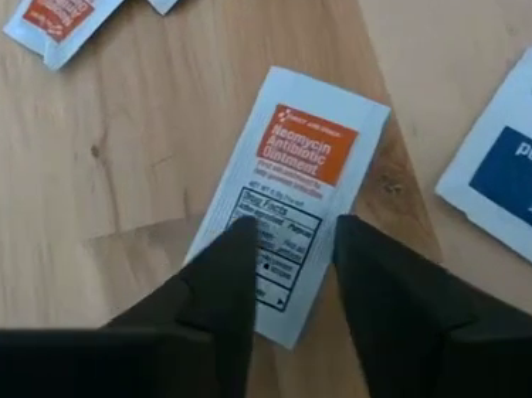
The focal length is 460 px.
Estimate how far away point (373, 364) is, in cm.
8.6
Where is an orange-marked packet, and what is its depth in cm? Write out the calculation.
Position in the image: (307, 142)
Edges: (221, 178), (333, 225)
Apparent size = √((333 − 221)² + (225 − 178)²) = 121 px
Actual size ≈ 2.8 cm
Distance = focal length × actual size / apparent size = 460 × 2.8 / 121 = 10.6 cm
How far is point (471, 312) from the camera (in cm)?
6.2
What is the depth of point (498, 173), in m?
0.10
